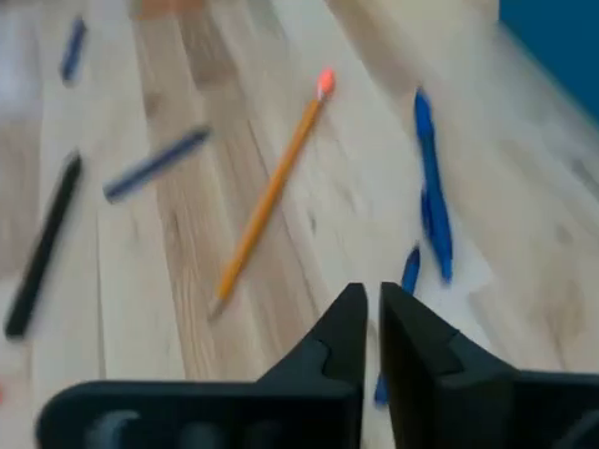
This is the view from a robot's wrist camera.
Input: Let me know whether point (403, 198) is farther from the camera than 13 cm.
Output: yes
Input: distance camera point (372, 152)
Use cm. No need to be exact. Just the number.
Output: 26
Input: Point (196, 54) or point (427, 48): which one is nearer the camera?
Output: point (427, 48)
